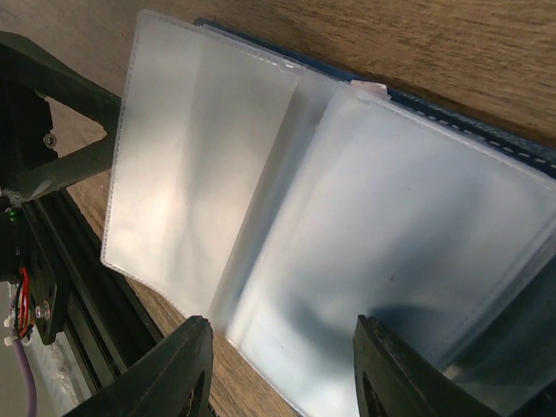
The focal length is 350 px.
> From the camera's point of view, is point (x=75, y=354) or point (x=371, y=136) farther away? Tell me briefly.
Of point (x=371, y=136) and point (x=75, y=354), the one with the larger depth is point (x=75, y=354).
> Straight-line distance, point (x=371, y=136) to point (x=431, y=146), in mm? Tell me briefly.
The estimated distance from point (x=431, y=146) to point (x=371, y=136) is 15 millimetres.
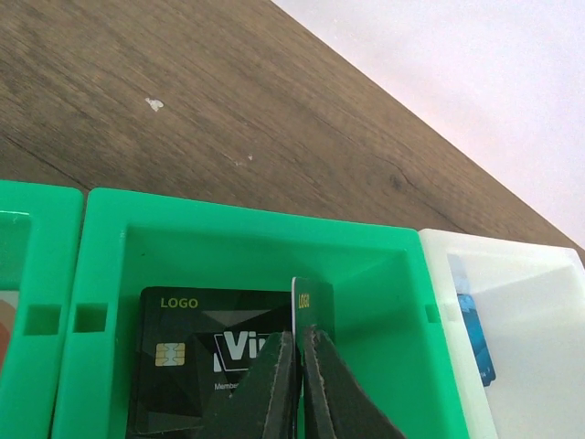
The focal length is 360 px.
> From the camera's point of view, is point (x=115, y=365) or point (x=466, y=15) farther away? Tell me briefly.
Of point (x=466, y=15) and point (x=115, y=365), the one with the larger depth is point (x=466, y=15).
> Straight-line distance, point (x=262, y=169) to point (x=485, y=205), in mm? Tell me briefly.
The estimated distance from point (x=485, y=205) to point (x=262, y=169) is 216 millimetres.
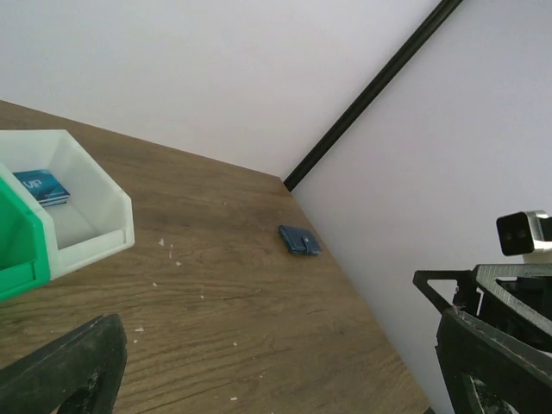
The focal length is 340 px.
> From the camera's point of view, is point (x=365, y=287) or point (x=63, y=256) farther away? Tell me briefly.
Of point (x=63, y=256) and point (x=365, y=287), the one with the larger depth is point (x=365, y=287).
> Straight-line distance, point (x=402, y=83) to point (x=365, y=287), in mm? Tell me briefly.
The estimated distance from point (x=365, y=287) to point (x=402, y=83) is 552 millimetres.
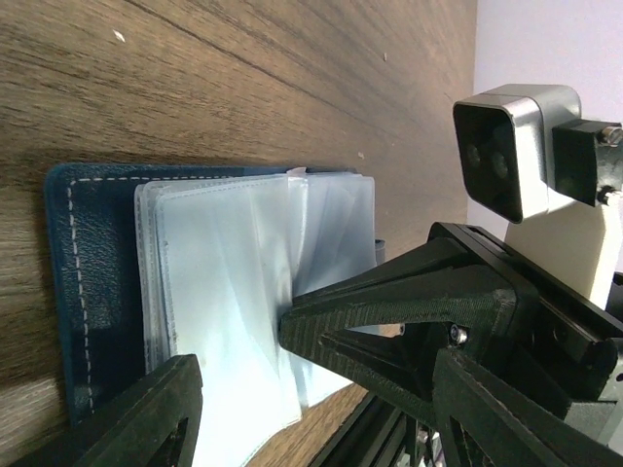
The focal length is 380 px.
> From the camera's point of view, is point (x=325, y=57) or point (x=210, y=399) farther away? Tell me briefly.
Of point (x=210, y=399) and point (x=325, y=57), the one with the larger depth is point (x=325, y=57).
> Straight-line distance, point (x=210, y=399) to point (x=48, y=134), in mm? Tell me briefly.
The estimated distance from point (x=48, y=134) to point (x=210, y=399) is 81 millimetres.
